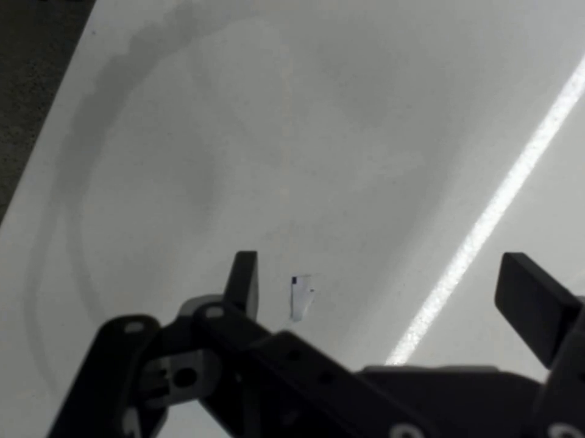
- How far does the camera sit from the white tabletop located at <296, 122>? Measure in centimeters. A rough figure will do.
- 19cm
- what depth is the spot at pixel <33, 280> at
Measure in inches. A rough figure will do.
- 8in
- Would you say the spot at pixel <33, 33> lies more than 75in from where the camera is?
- nope
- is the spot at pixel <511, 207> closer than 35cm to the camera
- yep
